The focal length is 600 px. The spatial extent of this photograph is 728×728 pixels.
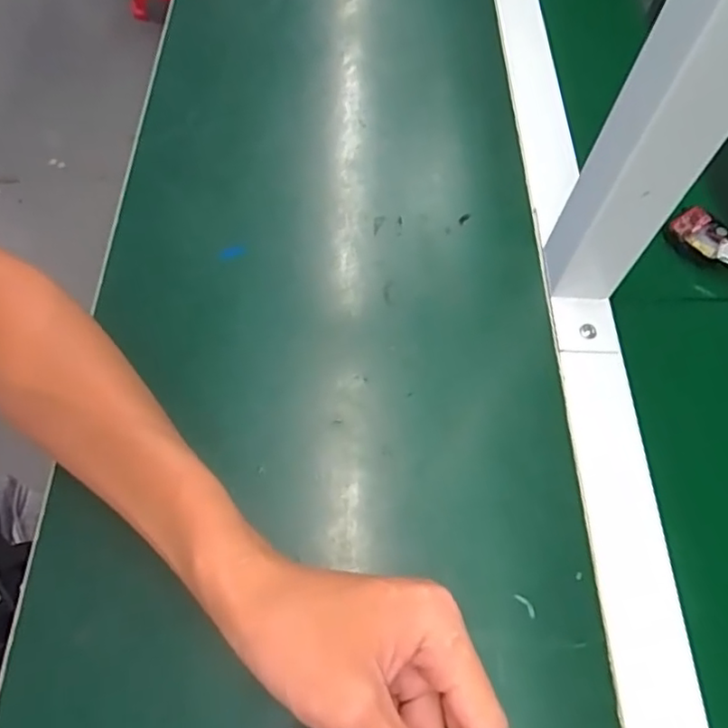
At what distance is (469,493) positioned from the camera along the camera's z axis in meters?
0.339

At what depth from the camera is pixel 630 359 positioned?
1.298ft

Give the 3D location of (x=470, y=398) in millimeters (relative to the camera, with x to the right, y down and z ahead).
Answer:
(64, 21, 363)

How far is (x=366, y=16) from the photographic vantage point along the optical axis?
1.711ft

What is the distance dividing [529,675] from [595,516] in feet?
0.300

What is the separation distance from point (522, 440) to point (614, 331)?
0.100 metres

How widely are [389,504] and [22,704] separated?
201 mm

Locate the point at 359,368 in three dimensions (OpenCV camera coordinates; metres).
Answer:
(-0.003, 0.002, 0.375)

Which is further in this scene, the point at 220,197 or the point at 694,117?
the point at 220,197

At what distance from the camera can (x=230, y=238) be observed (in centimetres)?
40.9

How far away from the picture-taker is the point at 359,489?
338 millimetres

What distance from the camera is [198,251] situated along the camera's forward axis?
1.324ft

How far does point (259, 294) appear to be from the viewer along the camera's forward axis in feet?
1.297

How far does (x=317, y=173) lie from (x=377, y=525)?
10.22 inches

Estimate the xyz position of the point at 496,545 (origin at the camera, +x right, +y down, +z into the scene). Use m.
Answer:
(0.071, 0.098, 0.327)

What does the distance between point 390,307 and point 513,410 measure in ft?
0.337

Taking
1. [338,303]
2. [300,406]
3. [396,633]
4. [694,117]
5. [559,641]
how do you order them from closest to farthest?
[396,633]
[694,117]
[559,641]
[300,406]
[338,303]

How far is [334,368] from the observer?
37.5 centimetres

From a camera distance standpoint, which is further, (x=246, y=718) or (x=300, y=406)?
(x=300, y=406)

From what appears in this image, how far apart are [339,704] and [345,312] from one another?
235 millimetres

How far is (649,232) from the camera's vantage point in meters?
0.340

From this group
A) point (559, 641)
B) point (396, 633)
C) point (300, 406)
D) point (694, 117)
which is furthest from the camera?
point (300, 406)

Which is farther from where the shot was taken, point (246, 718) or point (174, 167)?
point (174, 167)
